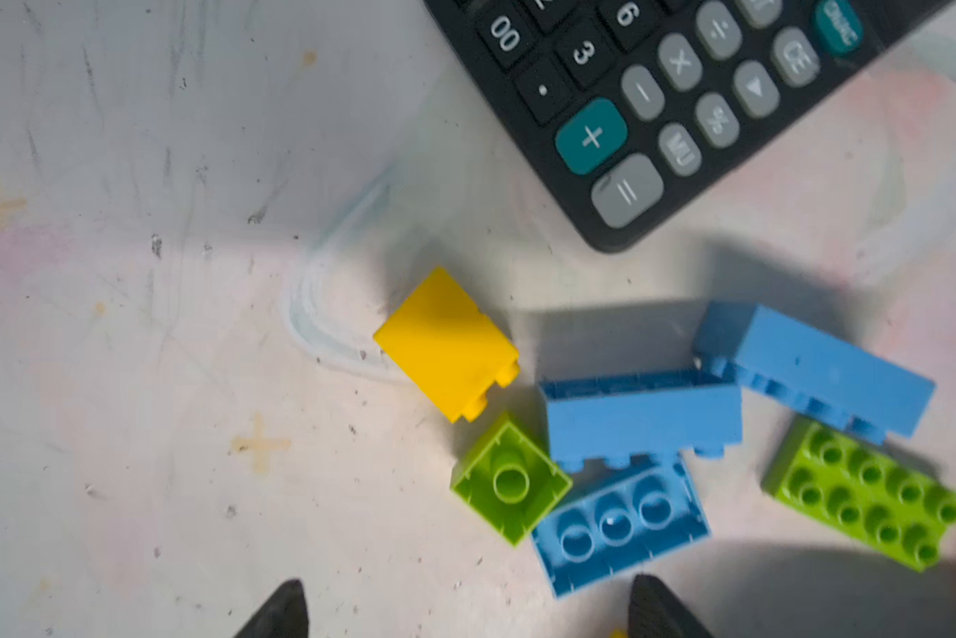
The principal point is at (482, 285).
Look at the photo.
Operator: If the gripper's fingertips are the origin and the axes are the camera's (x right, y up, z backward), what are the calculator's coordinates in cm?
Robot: [7.8, 13.9, -4.9]
